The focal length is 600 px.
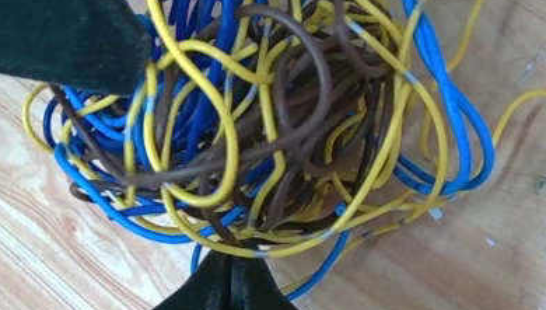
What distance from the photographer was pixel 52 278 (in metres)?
0.193

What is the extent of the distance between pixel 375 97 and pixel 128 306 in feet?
0.342

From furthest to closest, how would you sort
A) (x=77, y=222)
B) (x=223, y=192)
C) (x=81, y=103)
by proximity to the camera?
(x=77, y=222) > (x=81, y=103) > (x=223, y=192)

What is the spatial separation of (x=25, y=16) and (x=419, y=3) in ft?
0.259

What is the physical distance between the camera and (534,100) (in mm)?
141

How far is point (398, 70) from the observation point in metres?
0.120

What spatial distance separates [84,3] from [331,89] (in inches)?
1.76

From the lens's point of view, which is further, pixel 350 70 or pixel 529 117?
pixel 529 117

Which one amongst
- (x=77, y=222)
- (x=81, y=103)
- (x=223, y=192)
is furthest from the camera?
(x=77, y=222)

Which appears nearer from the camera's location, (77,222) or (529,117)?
(529,117)

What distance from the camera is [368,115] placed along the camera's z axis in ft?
0.411

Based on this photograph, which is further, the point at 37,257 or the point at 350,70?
the point at 37,257

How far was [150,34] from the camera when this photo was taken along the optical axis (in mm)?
108

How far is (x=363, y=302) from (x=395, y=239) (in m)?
0.018

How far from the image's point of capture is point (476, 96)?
14.6 cm

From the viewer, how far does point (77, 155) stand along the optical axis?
0.134 metres

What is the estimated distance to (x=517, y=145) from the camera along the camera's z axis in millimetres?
142

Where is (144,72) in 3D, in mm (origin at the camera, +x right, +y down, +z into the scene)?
(-22, -14, 104)

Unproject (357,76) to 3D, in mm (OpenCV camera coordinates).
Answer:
(17, -15, 119)

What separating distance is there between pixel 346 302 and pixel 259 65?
73 mm

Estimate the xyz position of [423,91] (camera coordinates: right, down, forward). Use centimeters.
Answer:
(3.0, -1.3, 12.3)

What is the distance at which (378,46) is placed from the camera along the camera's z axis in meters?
0.119

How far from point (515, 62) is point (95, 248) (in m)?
0.131
